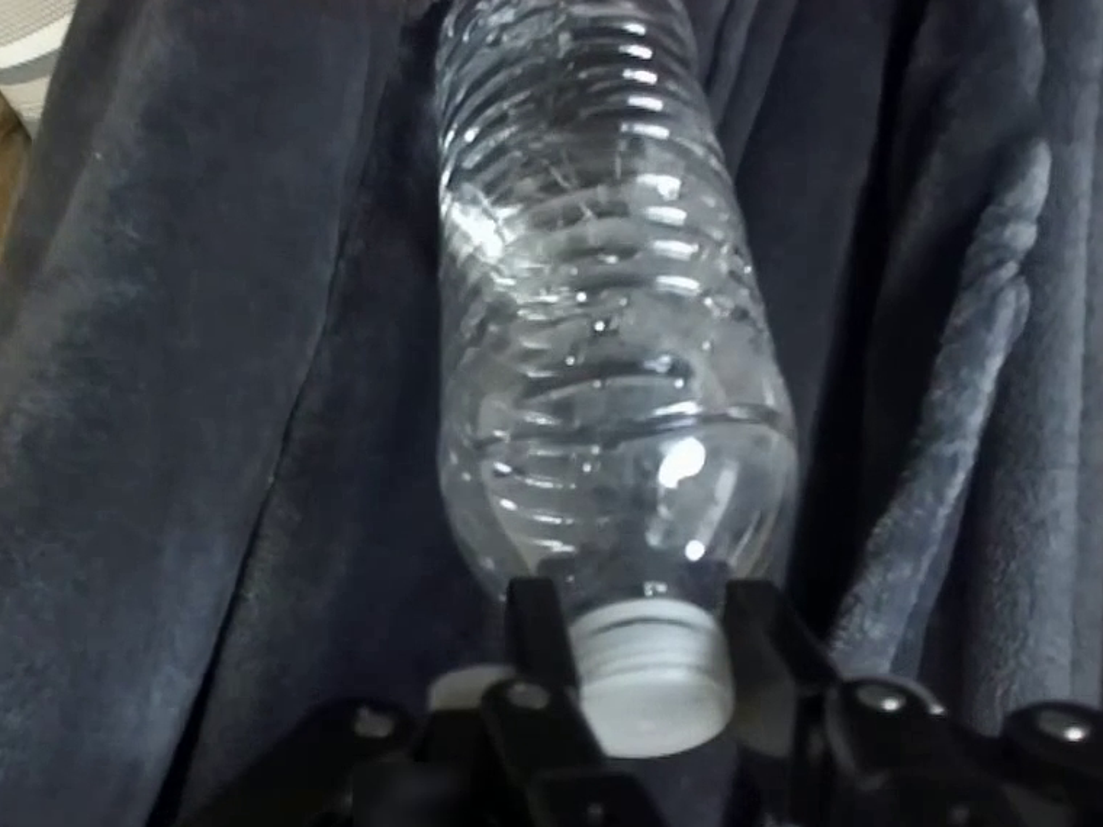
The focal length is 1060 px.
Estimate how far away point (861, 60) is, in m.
0.314
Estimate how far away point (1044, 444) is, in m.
0.327
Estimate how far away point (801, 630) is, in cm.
14.5
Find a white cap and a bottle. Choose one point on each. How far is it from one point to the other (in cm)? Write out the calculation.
White cap: pixel (645, 640), depth ≈ 15.9 cm
Bottle: pixel (618, 440), depth ≈ 17.4 cm
Offset across the image ≈ 3.1 cm
Depth offset = 17.4 - 15.9 = 1.5 cm
Straight-line distance = sqrt(offset across the image^2 + depth offset^2) = sqrt(3.1^2 + 1.5^2) = 3.4 cm
